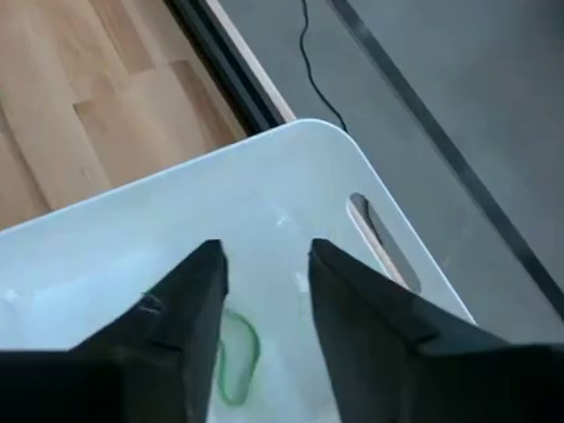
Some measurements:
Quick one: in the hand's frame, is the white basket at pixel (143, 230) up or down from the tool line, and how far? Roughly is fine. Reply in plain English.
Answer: For the arm to point straight at the white basket at pixel (143, 230), its up/down shift in gripper coordinates is 4 cm down.
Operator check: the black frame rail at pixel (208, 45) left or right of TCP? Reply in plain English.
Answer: The black frame rail at pixel (208, 45) lies to the gripper's left.
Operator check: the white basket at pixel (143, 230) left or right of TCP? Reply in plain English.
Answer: The white basket at pixel (143, 230) lies to the gripper's left.
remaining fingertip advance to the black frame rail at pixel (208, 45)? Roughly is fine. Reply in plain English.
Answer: The black frame rail at pixel (208, 45) lies ahead of the gripper tips, along the gripper axis, by 22 cm.
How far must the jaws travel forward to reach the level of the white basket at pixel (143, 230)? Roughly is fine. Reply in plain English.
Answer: For the fingertips to be even with the white basket at pixel (143, 230), the arm must advance 10 cm.
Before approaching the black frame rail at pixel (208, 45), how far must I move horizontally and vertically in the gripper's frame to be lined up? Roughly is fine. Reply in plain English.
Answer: The alignment correction needed for the black frame rail at pixel (208, 45) in the gripper's frame is 3 cm to the left and 4 cm up.
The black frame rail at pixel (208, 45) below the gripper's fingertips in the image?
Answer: No.
